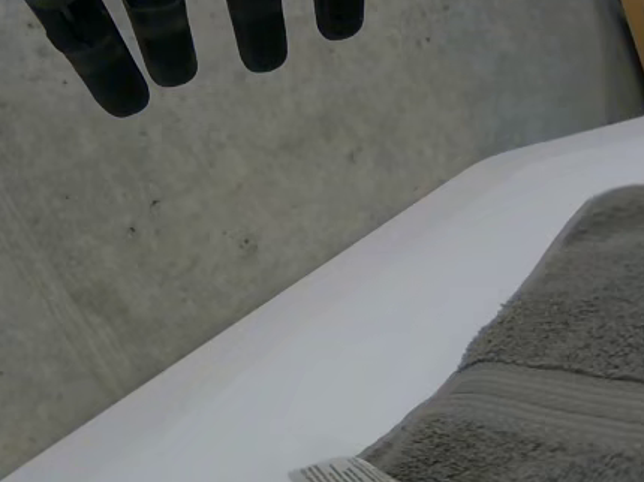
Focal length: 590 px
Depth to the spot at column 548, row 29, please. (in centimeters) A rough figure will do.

The depth is 109 centimeters.

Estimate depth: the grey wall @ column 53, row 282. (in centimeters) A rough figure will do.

Close to 61 centimeters.

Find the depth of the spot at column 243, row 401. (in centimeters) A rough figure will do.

Looks like 49 centimeters.

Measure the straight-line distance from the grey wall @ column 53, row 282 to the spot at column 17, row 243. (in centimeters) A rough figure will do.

I'd say 5 centimeters.

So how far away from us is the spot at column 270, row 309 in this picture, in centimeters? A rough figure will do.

It's about 69 centimeters away.

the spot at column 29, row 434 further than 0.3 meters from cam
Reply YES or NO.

YES

